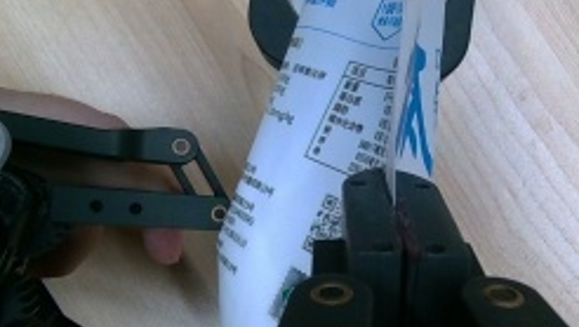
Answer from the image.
distance camera the spot at (83, 76)
Use inches.
10.3 inches.

Need depth of the spot at (15, 132) from the camera. Use inches.
5.4 inches.

What's the distance from my viewpoint to the pouch @ (340, 137) (inches)?
4.9 inches.

At what distance from the camera does the spot at (144, 168) appear (inches)?
6.3 inches.

Quick one: depth of the spot at (368, 318) (inches)?
2.6 inches.

I'd like the distance from the camera to the spot at (142, 102). Use inches.
10.1 inches.

Along the viewing direction, how far away is the spot at (457, 121) (inches)?
9.5 inches.

